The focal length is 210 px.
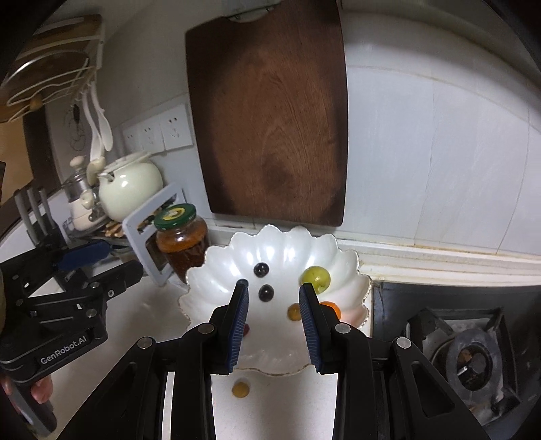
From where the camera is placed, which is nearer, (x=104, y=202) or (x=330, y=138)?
(x=330, y=138)

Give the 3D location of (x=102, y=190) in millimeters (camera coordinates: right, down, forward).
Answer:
(-349, -86, 314)

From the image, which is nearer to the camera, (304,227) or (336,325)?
(336,325)

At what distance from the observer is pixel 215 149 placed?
34.3cm

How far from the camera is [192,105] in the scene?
306 millimetres

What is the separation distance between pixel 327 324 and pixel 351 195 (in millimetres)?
303

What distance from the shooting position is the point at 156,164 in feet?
1.458

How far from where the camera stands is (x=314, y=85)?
23.4 centimetres

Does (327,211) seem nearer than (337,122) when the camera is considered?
No

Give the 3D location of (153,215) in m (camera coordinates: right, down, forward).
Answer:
(-0.242, -0.036, 0.373)

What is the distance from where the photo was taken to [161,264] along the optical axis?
0.385 m

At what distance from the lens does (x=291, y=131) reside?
286mm

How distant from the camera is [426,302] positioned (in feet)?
0.923

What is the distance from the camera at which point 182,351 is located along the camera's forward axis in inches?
2.44

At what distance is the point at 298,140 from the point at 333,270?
22.4 centimetres

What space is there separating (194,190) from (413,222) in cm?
46.6

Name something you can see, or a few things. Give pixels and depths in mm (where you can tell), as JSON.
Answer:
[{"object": "gas stove", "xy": [470, 359]}, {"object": "yellow-brown fruit", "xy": [240, 389], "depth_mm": 212}, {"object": "green fruit", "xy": [315, 276], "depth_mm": 318}, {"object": "white scalloped bowl", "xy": [216, 267], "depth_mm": 367}]

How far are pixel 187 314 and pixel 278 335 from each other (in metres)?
0.136
